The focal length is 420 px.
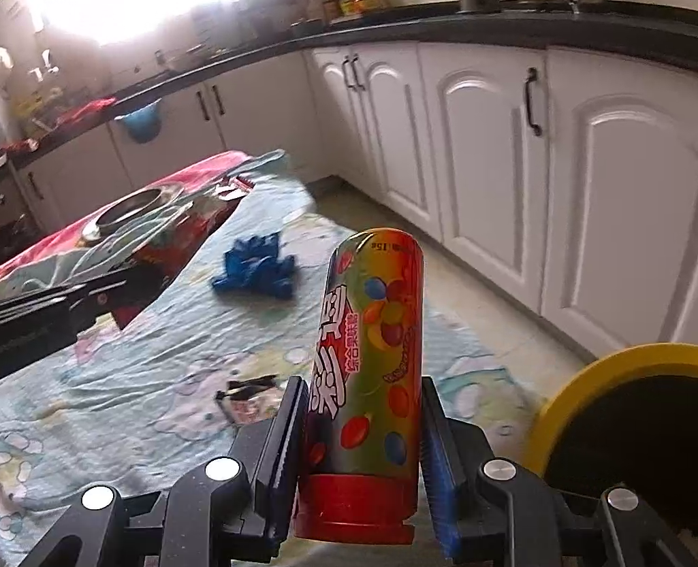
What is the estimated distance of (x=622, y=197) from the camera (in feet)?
1.821

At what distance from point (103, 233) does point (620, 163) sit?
2.688 feet

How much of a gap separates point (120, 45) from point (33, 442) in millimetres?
2100

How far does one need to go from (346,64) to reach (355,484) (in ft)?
4.566

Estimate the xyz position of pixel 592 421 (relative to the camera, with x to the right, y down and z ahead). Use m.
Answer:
(0.196, 0.112, 0.283)

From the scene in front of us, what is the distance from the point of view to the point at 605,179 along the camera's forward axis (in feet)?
1.880

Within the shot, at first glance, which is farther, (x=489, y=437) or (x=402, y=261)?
(x=489, y=437)

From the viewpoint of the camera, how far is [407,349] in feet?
0.350

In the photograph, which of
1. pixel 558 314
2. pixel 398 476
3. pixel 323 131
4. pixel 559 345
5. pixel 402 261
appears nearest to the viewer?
pixel 398 476

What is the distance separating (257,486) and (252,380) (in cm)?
21.1

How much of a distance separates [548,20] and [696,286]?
46.8cm

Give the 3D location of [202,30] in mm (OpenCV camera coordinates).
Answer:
(-743, -1268, 1731)

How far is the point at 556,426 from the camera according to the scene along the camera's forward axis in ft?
0.841

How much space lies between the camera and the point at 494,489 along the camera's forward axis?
0.230 ft

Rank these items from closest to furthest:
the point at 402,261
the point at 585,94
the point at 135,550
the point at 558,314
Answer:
1. the point at 135,550
2. the point at 402,261
3. the point at 585,94
4. the point at 558,314

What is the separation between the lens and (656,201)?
49.2 centimetres

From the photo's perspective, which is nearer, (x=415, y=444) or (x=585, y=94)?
(x=415, y=444)

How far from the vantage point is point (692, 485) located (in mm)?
279

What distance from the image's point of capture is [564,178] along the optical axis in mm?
661

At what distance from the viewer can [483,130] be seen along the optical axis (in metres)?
0.813

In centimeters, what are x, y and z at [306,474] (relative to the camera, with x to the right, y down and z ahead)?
(-1.1, 4.7, 9.5)

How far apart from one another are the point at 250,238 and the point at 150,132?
51.47 inches

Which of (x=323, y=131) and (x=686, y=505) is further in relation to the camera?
(x=323, y=131)
